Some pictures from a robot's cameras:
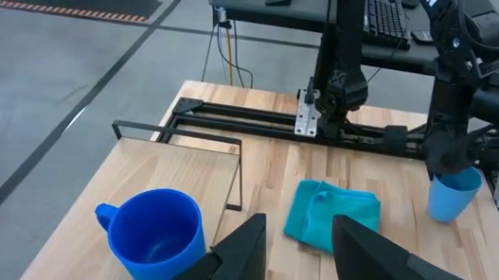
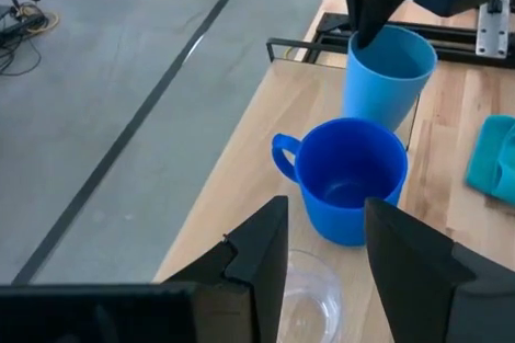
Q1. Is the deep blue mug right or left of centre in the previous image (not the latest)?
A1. Left

